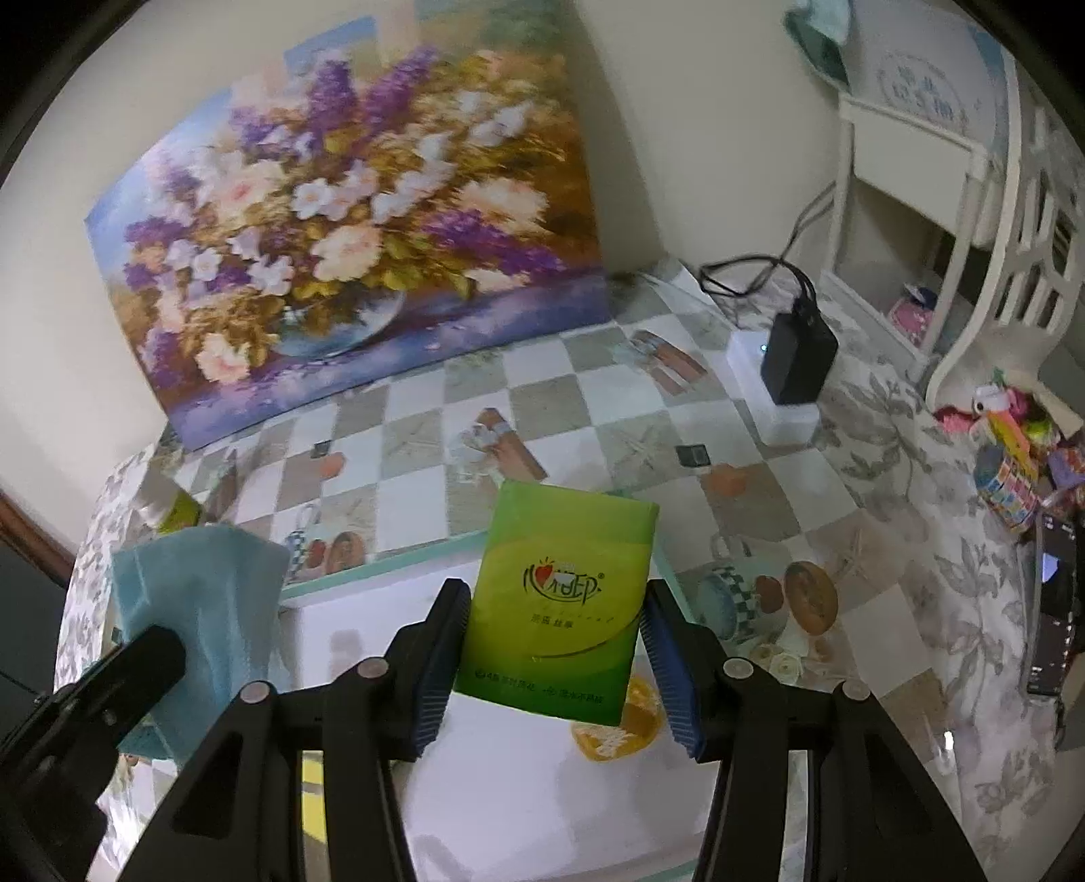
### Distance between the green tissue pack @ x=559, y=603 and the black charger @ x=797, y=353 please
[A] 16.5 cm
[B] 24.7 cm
B

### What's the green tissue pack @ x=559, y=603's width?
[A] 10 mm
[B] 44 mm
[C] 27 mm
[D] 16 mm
B

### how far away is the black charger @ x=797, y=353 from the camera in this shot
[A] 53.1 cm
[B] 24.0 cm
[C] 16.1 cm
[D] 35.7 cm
B

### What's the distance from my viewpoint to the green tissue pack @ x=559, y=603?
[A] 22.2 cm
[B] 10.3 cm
B

